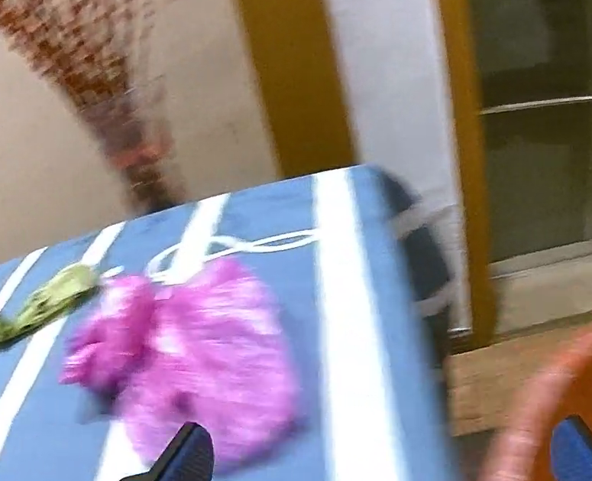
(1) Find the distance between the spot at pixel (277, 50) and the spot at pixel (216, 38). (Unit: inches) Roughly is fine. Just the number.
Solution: 5
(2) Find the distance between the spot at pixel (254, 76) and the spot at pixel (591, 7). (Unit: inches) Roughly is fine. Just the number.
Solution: 37
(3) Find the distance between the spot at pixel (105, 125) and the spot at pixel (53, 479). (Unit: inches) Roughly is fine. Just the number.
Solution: 18
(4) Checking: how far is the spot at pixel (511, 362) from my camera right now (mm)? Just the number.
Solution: 1134
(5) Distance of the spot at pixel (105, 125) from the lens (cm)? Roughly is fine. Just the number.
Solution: 57
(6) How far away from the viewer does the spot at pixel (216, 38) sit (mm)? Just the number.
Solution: 829
